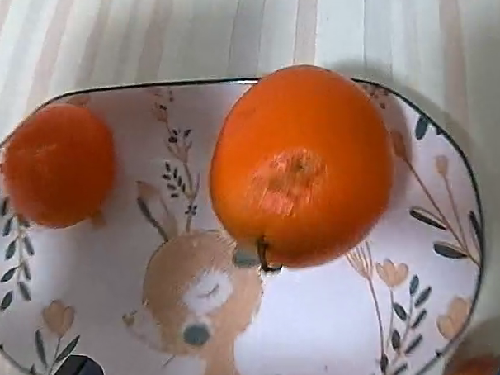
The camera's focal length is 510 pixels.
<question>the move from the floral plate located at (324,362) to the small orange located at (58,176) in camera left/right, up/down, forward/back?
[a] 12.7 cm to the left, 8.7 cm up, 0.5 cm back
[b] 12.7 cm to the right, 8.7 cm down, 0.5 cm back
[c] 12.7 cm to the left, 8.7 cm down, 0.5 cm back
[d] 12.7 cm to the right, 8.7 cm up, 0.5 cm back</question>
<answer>[a] 12.7 cm to the left, 8.7 cm up, 0.5 cm back</answer>
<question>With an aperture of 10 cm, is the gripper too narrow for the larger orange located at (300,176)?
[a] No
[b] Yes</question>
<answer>[a] No</answer>
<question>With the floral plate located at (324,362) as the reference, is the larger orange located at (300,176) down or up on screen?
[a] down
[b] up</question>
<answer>[b] up</answer>
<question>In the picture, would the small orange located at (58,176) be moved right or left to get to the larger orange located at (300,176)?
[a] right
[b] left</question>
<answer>[a] right</answer>
